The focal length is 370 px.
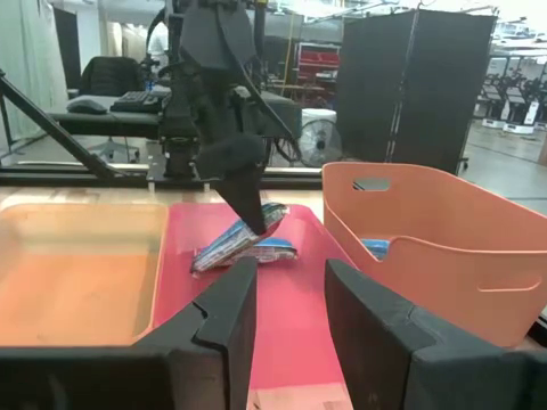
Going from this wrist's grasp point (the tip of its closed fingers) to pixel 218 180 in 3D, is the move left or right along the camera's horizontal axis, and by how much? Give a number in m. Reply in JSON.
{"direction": "left", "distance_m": 0.060}

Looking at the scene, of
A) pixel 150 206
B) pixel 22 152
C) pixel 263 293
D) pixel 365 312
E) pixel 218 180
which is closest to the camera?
pixel 365 312

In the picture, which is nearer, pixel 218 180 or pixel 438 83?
pixel 218 180

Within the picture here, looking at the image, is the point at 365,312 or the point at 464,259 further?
the point at 464,259

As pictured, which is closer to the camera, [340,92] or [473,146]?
[340,92]

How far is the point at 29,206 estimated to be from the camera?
433mm

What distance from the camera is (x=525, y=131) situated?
14.930 feet

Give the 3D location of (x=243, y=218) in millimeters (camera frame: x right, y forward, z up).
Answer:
(-32, 388, -14)

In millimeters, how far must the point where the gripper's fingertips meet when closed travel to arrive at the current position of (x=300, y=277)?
353

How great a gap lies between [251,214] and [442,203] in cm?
30.0

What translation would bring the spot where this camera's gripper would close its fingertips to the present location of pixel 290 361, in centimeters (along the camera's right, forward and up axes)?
(0.9, 21.3, -11.8)

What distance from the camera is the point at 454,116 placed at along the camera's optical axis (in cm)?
286.5

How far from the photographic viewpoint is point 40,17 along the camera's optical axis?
346.6 cm

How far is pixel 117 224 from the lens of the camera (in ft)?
1.53

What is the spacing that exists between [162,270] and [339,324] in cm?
27.6

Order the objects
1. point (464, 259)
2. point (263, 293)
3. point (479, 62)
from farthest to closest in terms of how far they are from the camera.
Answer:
point (479, 62), point (263, 293), point (464, 259)

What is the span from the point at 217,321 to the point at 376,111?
126.05 inches

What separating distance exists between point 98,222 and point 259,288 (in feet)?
0.73

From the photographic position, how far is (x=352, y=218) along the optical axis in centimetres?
55.9

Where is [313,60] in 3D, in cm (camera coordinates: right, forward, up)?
(35.7, 333.8, 129.0)

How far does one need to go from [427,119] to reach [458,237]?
2614 mm

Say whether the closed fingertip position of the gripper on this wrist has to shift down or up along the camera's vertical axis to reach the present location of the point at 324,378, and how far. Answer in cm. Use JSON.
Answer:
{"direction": "down", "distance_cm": 12.6}

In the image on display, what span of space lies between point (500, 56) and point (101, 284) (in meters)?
5.35

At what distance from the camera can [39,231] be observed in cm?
44.5

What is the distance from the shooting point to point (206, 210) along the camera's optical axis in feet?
1.55

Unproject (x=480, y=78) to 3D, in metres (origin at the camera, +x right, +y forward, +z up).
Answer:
(1.529, 2.805, 0.941)

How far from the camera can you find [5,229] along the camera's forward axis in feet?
1.33
